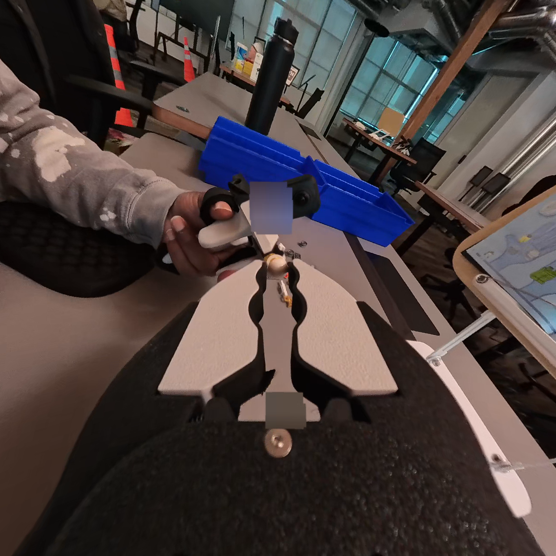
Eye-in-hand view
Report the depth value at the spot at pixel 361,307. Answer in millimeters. Roughly 92 mm.
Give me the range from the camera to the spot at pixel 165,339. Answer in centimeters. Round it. Roughly 8 cm.
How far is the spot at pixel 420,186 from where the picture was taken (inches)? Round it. Roughly 80 in.
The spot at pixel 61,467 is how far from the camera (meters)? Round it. Roughly 0.16 m.
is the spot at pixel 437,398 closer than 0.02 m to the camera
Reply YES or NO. NO.
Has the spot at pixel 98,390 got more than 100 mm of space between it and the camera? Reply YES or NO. YES.
